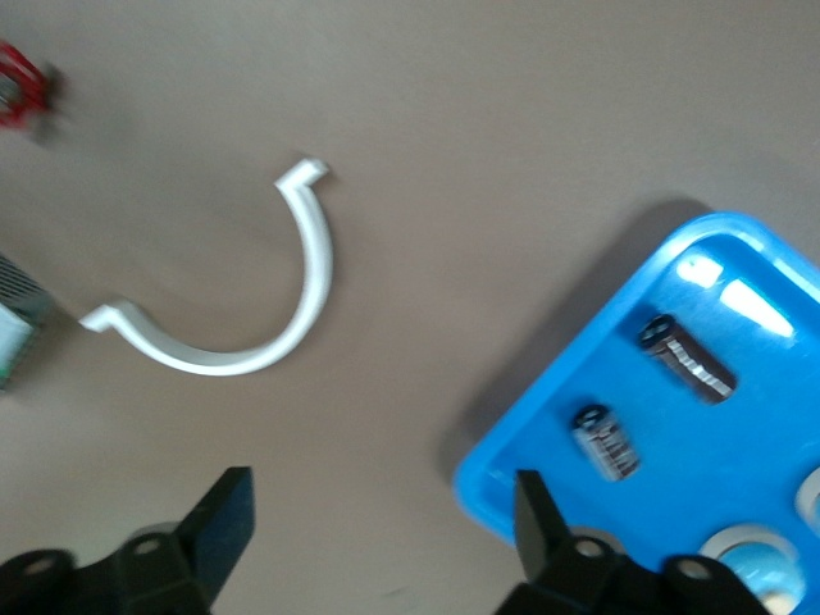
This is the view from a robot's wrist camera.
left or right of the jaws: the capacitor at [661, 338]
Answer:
Right.
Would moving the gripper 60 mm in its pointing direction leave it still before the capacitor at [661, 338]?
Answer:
Yes.
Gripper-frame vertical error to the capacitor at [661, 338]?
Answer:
Up by 33 mm.
